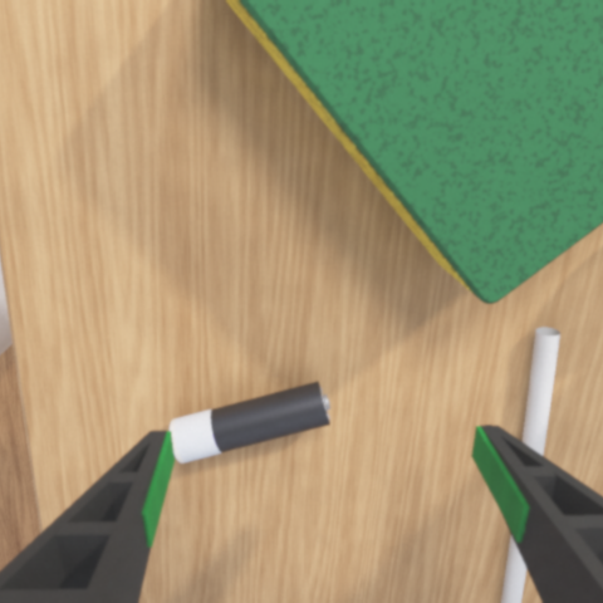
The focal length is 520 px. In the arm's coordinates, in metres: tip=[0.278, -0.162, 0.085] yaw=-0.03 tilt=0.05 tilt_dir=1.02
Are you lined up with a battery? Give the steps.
Battery: at (250, 422)
Where the gripper would land: (307, 358)
Offset right in the picture ≈ -0.019 m
Offset up in the picture ≈ -0.015 m
Picture right, in the arm's axes = (cos(yaw), sin(yaw)) = (cos(-0.03), sin(-0.03)) = (1.000, -0.030)
Picture up, in the arm's axes = (-sin(yaw), cos(yaw)) = (0.030, 1.000)
Move = offset right × picture right + offset up × picture up = -0.019 × (1.000, -0.030) + (-0.015) × (0.030, 1.000) = (-0.019, -0.014) m
New position = tip + move = (0.278, -0.162) + (-0.019, -0.014) = (0.259, -0.176) m
Length of the move = √((-0.019)² + (-0.014)²) = 0.024 m
Lined up (within 0.02 m)? 0.024 ≥ 0.02, so no
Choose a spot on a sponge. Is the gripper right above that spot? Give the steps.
Sponge: at (488, 114)
Where the gripper would land: (307, 358)
Offset right in the picture ≈ 0.036 m
Offset up in the picture ≈ 0.074 m
Picture right, in the arm's axes = (cos(yaw), sin(yaw)) = (cos(-0.03), sin(-0.03)) = (1.000, -0.030)
Picture up, in the arm's axes = (-sin(yaw), cos(yaw)) = (0.030, 1.000)
Move = offset right × picture right + offset up × picture up = 0.036 × (1.000, -0.030) + 0.074 × (0.030, 1.000) = (0.038, 0.073) m
New position = tip + move = (0.278, -0.162) + (0.038, 0.073) = (0.316, -0.089) m
Length of the move = √(0.038² + 0.073²) = 0.082 m
Lined up (within 0.02 m)? 0.082 ≥ 0.02, so no
